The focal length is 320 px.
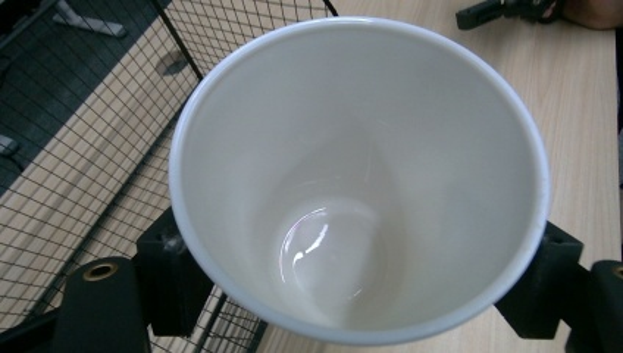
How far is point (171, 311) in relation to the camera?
71 mm

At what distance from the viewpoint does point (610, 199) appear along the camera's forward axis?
275 millimetres

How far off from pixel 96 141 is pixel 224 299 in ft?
0.855

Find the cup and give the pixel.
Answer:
(360, 183)

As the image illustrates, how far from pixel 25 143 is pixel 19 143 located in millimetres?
22

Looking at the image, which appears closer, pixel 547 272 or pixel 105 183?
pixel 547 272

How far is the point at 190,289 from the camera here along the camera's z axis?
72 millimetres

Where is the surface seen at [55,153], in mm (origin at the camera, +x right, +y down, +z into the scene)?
(-310, -28, 381)

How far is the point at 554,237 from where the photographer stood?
0.219 feet

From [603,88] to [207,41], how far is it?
0.478 metres

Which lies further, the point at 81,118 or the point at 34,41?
the point at 34,41

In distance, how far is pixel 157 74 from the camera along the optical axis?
0.434 meters

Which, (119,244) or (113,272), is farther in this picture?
(119,244)

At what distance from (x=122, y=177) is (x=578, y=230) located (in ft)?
1.460

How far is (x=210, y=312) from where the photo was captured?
270 mm

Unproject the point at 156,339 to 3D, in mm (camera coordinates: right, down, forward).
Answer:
(-130, 136, 265)

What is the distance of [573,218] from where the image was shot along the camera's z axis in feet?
0.890

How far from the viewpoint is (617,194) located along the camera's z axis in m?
0.276
